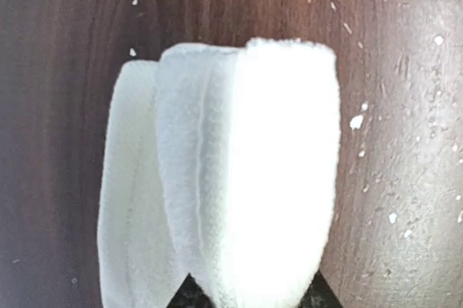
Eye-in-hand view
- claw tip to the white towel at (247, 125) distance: 2.1 in
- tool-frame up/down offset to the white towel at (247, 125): up: 2.0 in
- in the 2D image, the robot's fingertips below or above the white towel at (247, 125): below
